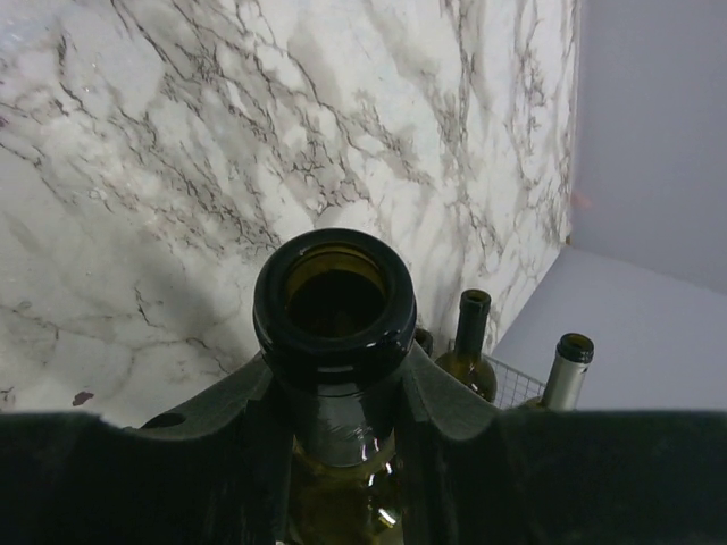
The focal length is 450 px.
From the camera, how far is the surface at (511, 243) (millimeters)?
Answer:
574
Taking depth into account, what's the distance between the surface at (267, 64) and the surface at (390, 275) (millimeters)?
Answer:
188
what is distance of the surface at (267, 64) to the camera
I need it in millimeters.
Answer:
235
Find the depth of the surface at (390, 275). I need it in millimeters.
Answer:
95
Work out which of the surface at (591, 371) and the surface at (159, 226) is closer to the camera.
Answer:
surface at (159, 226)
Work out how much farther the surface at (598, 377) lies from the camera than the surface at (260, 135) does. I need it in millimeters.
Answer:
397
